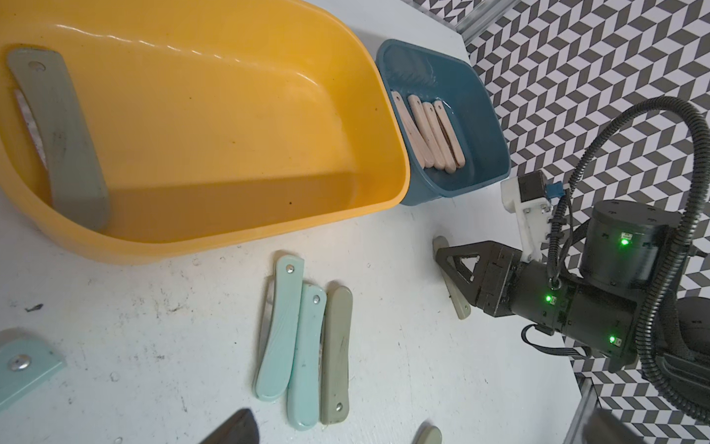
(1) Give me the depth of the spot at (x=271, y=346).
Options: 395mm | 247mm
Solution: 247mm
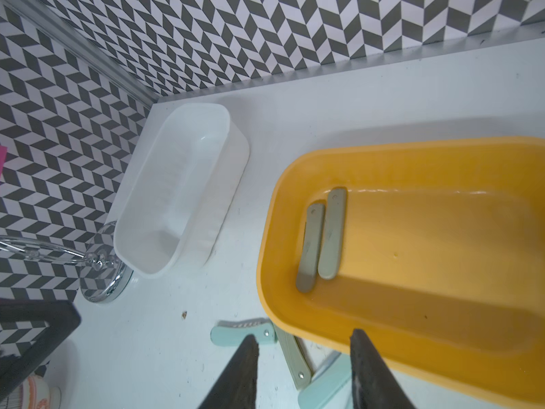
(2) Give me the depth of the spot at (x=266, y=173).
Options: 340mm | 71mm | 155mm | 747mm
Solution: 340mm
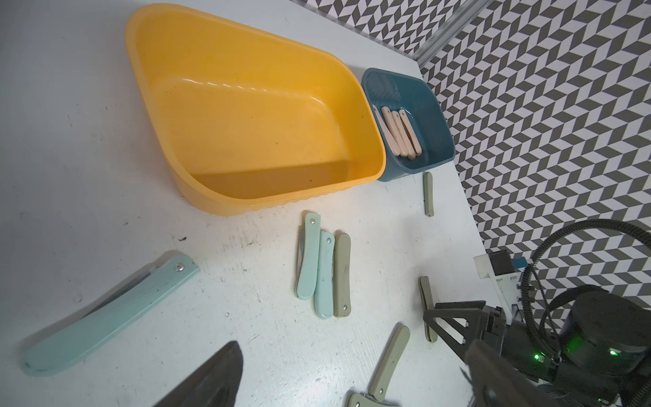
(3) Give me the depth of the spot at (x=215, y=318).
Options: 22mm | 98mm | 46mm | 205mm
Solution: 205mm
